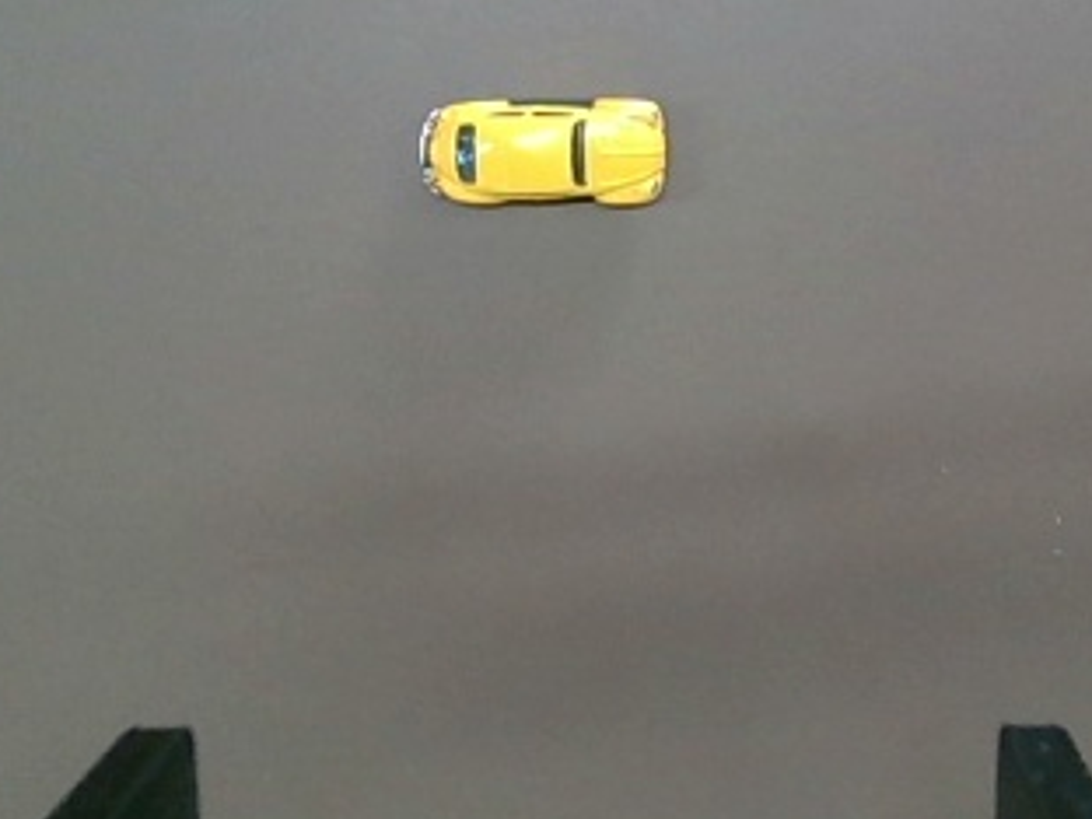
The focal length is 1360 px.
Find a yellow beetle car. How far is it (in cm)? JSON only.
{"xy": [484, 148], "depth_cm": 59.4}
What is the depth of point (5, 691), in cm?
65.6
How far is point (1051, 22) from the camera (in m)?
0.621
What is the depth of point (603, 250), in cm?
63.3
